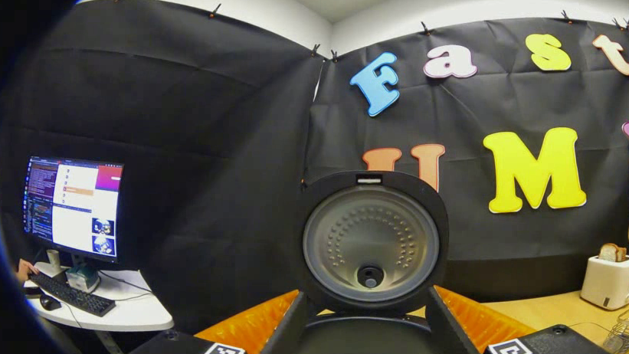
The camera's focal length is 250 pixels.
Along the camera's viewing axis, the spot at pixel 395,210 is 29 cm out.
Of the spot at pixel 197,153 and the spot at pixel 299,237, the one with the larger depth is the spot at pixel 197,153.
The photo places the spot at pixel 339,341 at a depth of 28 cm.
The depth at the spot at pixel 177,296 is 69 cm.
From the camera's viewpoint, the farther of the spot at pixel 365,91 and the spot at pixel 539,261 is the spot at pixel 365,91.
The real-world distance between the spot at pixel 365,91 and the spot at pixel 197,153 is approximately 77 cm.
